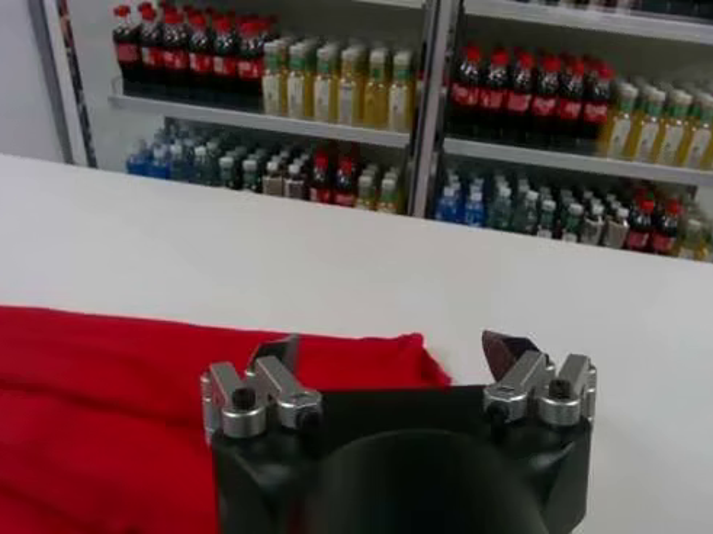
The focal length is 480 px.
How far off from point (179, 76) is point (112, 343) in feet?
4.19

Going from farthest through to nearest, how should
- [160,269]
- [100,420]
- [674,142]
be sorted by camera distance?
[674,142] > [160,269] > [100,420]

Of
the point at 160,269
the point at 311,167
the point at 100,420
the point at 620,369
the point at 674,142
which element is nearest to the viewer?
the point at 100,420

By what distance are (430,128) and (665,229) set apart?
0.77 metres

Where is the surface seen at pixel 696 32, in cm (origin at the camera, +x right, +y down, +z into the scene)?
(85.7, -59.3, 113.5)

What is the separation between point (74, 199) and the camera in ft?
2.00

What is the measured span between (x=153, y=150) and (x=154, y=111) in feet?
0.55

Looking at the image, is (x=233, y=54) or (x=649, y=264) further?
(x=233, y=54)

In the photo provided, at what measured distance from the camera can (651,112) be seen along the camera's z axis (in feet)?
4.08

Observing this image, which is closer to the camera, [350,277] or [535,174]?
[350,277]

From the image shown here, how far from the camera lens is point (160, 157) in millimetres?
1556

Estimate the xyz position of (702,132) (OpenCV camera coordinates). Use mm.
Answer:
(948, -370, 1231)

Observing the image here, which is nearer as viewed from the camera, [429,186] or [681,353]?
[681,353]

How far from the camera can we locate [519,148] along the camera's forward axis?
1309mm

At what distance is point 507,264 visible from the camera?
52.9 centimetres

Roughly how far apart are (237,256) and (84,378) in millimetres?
200

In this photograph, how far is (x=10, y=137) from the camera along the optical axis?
2.31m

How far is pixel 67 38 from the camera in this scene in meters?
1.36

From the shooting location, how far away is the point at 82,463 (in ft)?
0.94

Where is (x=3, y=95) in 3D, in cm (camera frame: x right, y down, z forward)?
(-151.1, -74.0, 222.7)

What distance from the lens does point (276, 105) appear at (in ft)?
4.68

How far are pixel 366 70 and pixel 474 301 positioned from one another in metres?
1.11

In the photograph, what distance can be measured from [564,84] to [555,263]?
0.95 meters
